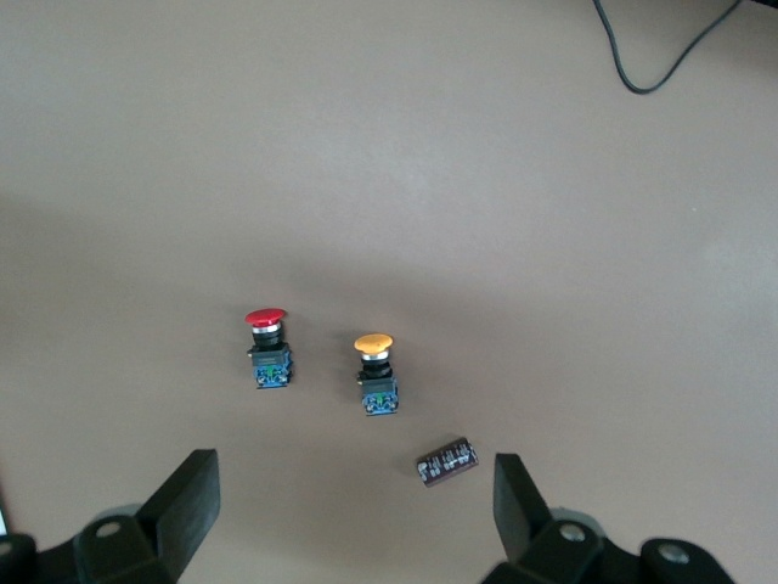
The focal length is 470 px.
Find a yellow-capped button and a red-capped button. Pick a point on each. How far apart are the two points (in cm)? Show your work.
Yellow-capped button: at (377, 343), depth: about 47.4 cm
Red-capped button: at (260, 319), depth: about 47.0 cm
Offset across the image: about 11.9 cm
Depth offset = 47.4 - 47.0 = 0.4 cm
Total distance = sqrt(offset across the image^2 + depth offset^2) = sqrt(11.9^2 + 0.4^2) = 11.9 cm
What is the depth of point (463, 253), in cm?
48.7
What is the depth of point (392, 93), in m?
0.46
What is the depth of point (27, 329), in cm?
50.7
